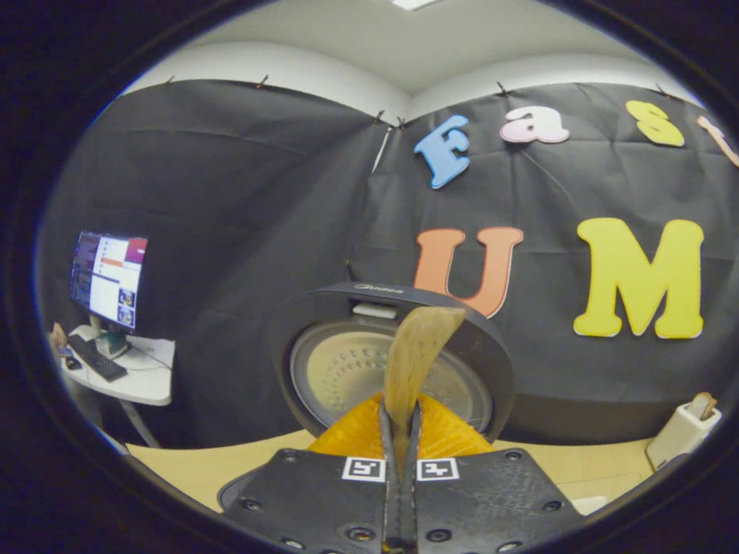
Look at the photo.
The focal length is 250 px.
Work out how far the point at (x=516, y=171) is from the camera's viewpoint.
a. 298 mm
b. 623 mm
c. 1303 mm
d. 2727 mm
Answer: b.
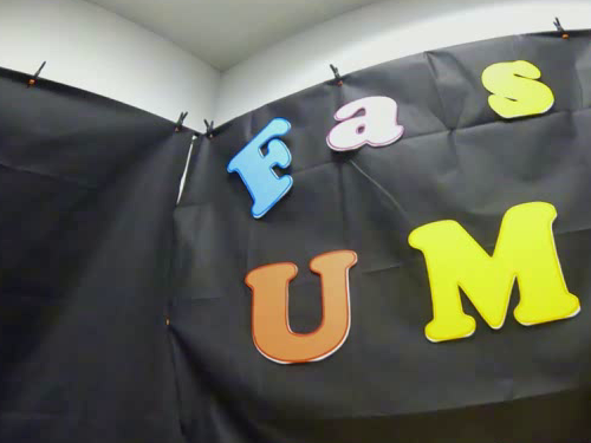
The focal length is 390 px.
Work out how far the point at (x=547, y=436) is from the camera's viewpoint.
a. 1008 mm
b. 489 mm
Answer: b.
